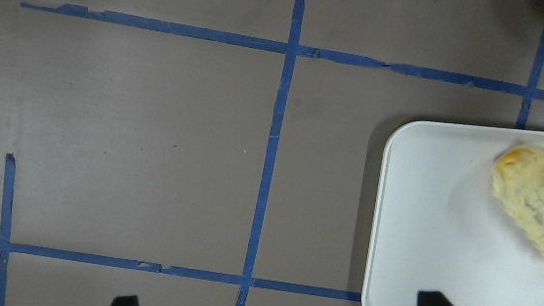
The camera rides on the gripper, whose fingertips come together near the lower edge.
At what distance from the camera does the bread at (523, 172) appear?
41.6cm
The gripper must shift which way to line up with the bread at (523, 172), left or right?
right
